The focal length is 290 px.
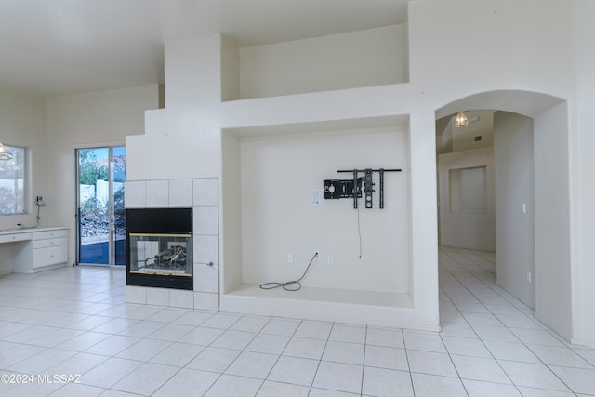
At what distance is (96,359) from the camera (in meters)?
2.47

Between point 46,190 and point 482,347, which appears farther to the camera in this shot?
point 46,190

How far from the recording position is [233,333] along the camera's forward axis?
116 inches

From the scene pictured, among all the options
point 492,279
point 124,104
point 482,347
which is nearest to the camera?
point 482,347

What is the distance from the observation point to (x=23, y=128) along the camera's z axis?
5648mm

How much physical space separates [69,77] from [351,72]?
15.4 feet

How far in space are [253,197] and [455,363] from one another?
281 cm

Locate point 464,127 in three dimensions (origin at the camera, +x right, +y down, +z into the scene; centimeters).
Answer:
(440, -186, 777)

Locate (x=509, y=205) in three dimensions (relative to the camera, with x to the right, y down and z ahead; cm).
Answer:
(279, 9, 387)

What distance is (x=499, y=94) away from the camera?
2852 millimetres

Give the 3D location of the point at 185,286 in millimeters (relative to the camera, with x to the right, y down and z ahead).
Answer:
(-1382, 1090, 3633)

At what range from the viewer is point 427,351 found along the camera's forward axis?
2529 millimetres

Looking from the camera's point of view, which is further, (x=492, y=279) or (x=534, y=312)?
(x=492, y=279)

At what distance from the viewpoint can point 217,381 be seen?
7.07 ft

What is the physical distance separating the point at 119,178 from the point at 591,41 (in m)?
6.92

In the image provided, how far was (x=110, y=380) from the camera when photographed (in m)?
2.18

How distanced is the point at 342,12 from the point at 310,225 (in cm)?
250

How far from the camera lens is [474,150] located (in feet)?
24.4

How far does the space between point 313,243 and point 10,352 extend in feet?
10.1

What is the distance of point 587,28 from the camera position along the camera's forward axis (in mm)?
2531

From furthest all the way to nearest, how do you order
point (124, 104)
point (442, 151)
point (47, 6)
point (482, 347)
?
point (442, 151)
point (124, 104)
point (47, 6)
point (482, 347)

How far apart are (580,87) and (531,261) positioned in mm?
1909
